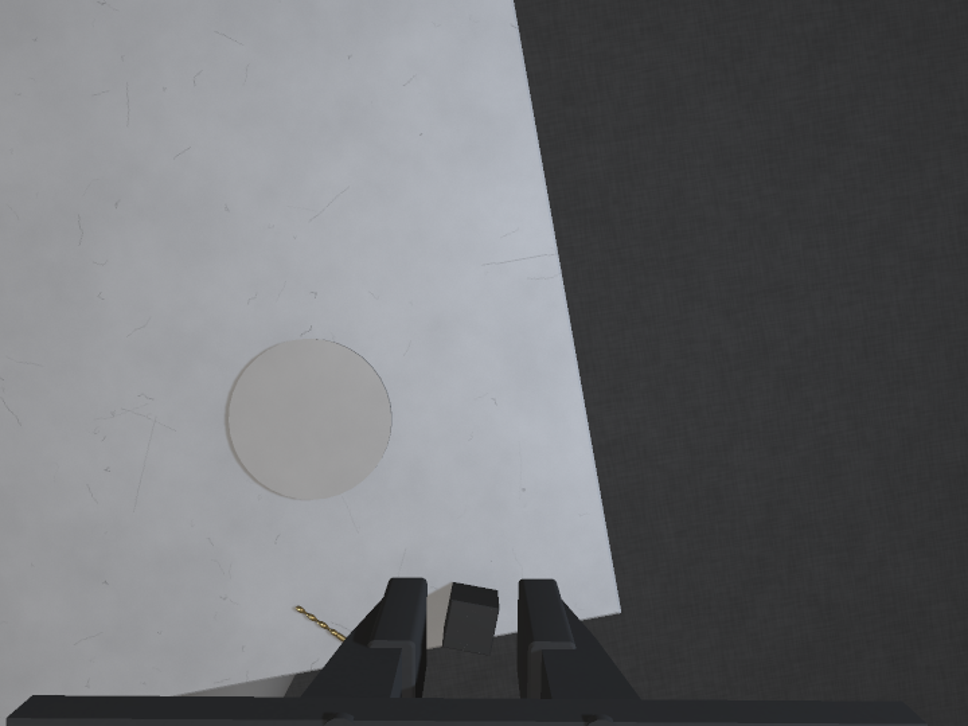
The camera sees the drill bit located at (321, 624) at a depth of 0.42 m.
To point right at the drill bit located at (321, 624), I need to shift 0.10 m to the left and 0.14 m down.
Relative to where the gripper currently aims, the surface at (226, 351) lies 0.16 m to the left and 0.04 m up.
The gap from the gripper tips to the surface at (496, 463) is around 0.29 m.
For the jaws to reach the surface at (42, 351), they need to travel 0.28 m to the left, 0.04 m up and 0.28 m forward.
